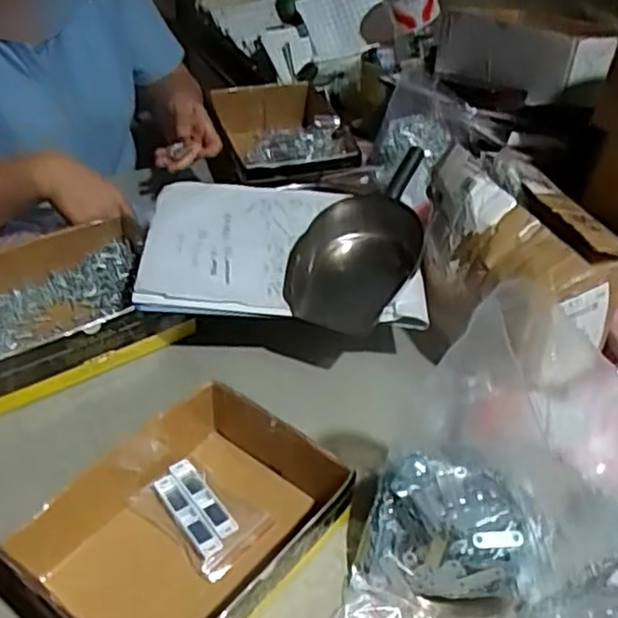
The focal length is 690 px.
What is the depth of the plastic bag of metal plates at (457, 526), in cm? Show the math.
Edge pixels: (372, 501), (536, 552)
Real size ≈ 14.8 cm
Apparent size = √((536 − 372)² + (552 − 501)²) = 172 px
Depth = focal length × real size ÷ apparent size = 690 × 14.8 ÷ 172 = 59.4 cm
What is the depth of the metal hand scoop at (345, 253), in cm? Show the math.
Edge pixels: (423, 150), (293, 316)
Real size ≈ 23.9 cm
Apparent size = √((423 − 293)² + (316 − 150)²) = 211 px
Depth = focal length × real size ÷ apparent size = 690 × 23.9 ÷ 211 = 78.2 cm
